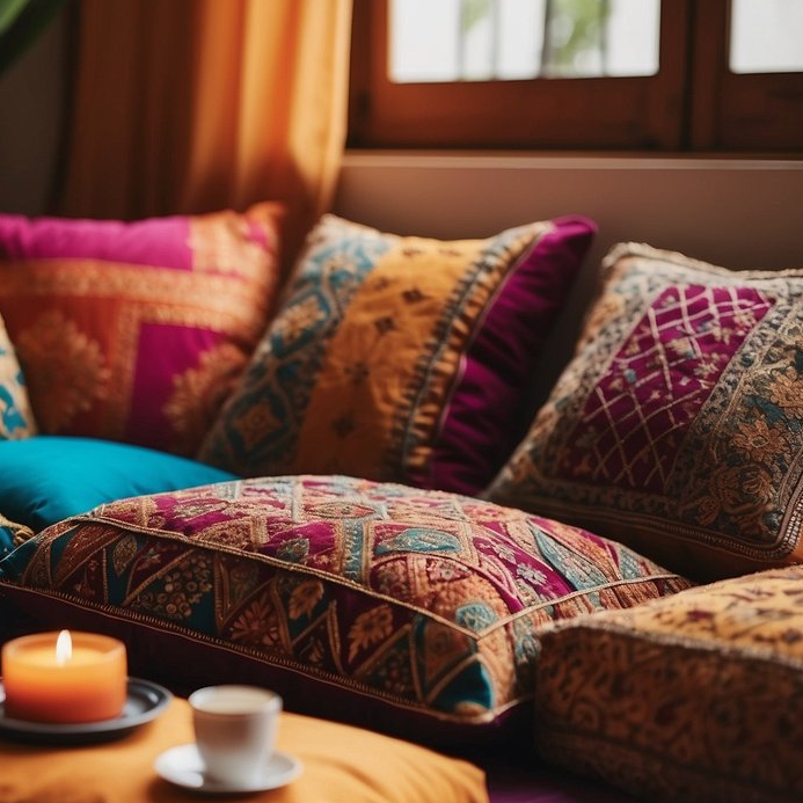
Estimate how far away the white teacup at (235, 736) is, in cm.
98.0
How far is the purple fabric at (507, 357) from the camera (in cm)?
188.7
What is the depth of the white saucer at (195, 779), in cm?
101.2
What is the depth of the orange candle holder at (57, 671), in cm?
108.8
